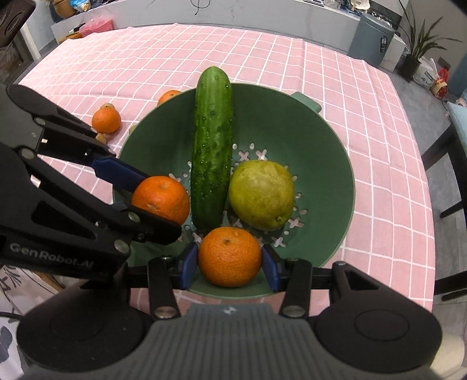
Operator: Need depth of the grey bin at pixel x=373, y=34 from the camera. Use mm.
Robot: 840 mm
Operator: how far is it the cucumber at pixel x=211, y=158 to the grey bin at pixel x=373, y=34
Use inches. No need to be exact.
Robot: 58 in
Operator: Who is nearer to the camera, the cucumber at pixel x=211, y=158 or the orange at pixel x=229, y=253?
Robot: The orange
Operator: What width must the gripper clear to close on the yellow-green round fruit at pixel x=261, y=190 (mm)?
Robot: 56 mm
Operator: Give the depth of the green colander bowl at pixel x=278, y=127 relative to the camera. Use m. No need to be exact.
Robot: 0.22 m
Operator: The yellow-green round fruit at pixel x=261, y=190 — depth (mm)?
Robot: 172 mm
